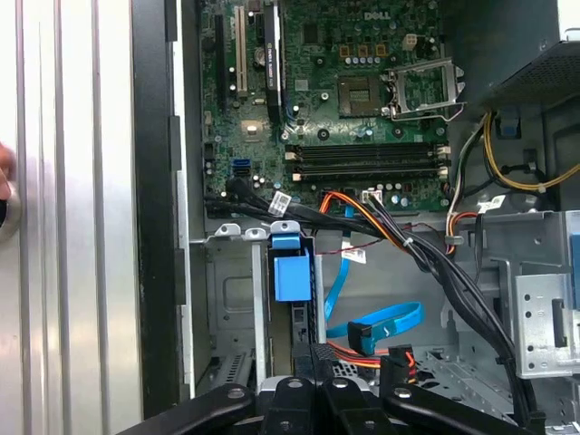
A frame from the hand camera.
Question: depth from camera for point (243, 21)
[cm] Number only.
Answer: 34.9

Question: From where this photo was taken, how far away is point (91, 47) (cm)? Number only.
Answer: 38.0

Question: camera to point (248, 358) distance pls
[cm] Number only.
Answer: 33.2

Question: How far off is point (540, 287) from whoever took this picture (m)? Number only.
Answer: 0.210

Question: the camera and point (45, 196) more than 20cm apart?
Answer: Yes.

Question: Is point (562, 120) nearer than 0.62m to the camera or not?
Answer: Yes.

